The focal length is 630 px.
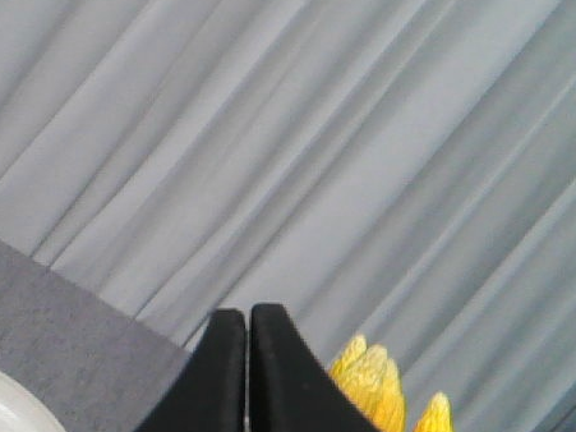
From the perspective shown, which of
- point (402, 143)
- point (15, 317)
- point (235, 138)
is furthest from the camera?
point (402, 143)

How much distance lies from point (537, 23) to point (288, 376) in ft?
2.972

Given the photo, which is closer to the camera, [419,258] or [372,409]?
[372,409]

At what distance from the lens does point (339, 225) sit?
892 mm

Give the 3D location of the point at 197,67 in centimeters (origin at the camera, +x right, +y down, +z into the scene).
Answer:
(-11.5, -18.8, 78.9)

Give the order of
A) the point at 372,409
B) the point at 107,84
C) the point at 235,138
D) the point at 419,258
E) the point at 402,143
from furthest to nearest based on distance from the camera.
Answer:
the point at 419,258 → the point at 402,143 → the point at 235,138 → the point at 107,84 → the point at 372,409

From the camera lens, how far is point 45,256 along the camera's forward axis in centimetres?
80.6

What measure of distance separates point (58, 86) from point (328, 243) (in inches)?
16.36

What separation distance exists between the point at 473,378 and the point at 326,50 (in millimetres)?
590

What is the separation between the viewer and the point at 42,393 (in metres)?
0.563

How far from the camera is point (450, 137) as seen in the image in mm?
912

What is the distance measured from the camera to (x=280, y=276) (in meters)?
0.890

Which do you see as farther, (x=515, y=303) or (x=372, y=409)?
(x=515, y=303)

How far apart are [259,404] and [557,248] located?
38.55 inches

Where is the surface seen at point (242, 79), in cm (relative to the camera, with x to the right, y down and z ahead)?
(-5.8, -17.1, 78.7)

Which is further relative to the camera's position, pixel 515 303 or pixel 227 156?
pixel 515 303

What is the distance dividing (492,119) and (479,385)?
42.6cm

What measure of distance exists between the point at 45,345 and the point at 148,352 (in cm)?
17.8

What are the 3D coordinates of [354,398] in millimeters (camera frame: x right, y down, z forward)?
(51, 141, 504)

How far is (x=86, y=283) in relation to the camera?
32.55 inches

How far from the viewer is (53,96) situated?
0.750 meters

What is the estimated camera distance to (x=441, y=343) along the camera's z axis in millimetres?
998

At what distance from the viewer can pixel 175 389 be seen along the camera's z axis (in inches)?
3.43
